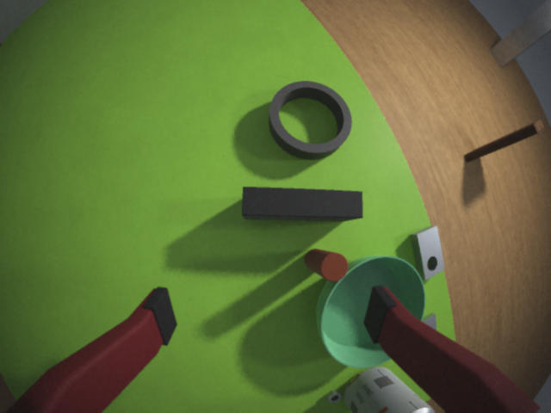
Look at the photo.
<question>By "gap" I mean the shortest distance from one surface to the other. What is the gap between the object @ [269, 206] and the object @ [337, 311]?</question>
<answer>4.0 cm</answer>
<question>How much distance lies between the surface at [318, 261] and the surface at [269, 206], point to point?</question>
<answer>6.3 cm</answer>
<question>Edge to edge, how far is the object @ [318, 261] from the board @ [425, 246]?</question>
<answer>11.8 cm</answer>
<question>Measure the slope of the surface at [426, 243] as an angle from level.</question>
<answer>0°</answer>
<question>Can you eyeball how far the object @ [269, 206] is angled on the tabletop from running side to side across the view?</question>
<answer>1°</answer>
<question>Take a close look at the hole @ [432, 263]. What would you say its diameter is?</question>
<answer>1.9 cm</answer>
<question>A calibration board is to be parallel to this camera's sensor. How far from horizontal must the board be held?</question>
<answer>9°</answer>
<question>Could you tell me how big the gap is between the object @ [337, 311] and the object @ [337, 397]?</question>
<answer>6.8 cm</answer>
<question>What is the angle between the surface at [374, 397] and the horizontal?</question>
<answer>90°</answer>
